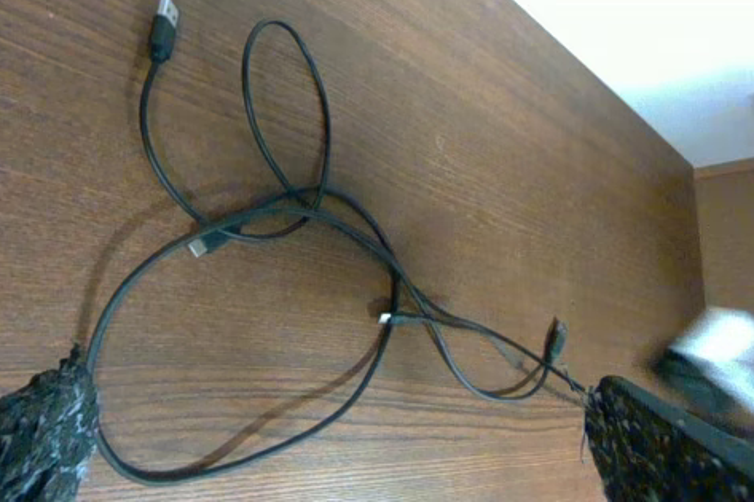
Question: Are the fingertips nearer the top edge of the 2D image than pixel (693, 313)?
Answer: No.

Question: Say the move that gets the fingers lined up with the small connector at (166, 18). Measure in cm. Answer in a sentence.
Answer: The move is 9.6cm left and 4.7cm up.

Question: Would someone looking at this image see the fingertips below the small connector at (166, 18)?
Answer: Yes.

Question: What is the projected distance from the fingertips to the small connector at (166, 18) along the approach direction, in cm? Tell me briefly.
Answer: 21.3cm along the approach axis.

